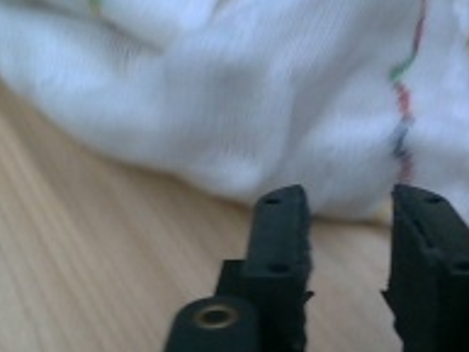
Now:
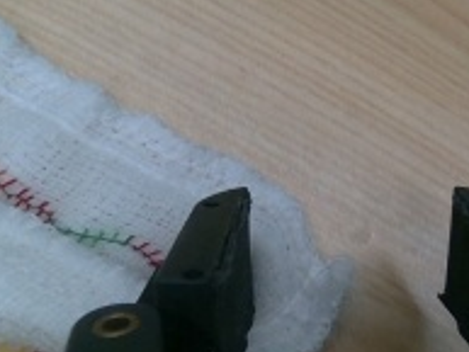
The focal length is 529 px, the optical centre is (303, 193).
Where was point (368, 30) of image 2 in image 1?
out of view
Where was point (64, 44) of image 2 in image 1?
out of view
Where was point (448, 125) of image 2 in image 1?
out of view
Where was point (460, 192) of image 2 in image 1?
on the gripper
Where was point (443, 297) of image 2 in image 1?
on the gripper
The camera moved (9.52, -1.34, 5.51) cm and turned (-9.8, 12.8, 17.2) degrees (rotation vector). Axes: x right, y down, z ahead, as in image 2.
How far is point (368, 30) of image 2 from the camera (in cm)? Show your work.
Same point in image 1: out of view, so can't triangulate
Estimated depth ≈ 14.1 cm
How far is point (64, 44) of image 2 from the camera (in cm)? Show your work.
Same point in image 1: out of view, so can't triangulate
Estimated depth ≈ 12.3 cm
